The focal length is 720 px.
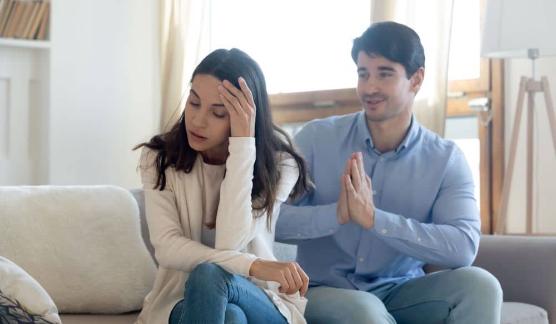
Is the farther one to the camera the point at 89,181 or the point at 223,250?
the point at 89,181

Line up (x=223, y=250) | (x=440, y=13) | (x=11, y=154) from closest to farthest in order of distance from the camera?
1. (x=223, y=250)
2. (x=440, y=13)
3. (x=11, y=154)

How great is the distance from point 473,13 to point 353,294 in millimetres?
2019

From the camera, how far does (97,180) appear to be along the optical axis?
394cm

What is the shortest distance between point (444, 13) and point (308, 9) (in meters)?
1.08

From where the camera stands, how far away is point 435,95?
9.33ft

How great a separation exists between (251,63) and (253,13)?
2.36 m

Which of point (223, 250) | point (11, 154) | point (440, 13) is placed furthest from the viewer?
point (11, 154)

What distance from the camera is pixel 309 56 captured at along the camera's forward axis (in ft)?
12.4

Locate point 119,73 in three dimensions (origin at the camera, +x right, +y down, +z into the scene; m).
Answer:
(-0.89, -0.50, 4.02)

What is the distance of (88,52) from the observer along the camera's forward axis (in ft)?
12.8

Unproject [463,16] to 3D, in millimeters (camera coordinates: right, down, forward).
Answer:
(855, -667, 3299)

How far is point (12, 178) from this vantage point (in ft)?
12.1

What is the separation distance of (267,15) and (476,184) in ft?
4.91

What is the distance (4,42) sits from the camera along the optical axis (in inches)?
139

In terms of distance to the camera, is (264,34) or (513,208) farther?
(264,34)

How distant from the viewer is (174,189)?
1.73 metres

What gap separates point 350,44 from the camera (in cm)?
361

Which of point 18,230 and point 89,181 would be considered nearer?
point 18,230

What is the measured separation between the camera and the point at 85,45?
152 inches

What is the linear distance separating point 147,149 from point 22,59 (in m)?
2.28

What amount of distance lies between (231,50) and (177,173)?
326mm

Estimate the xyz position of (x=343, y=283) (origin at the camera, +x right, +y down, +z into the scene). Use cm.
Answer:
(17, 32, 190)
